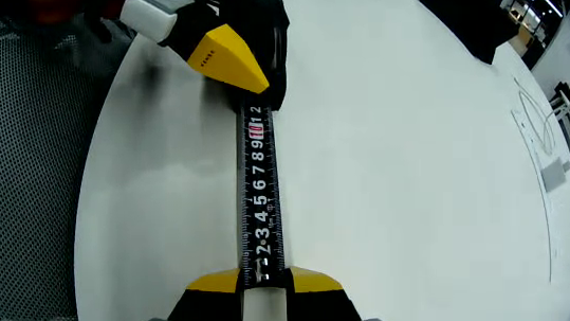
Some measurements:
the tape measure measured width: 2.4 cm
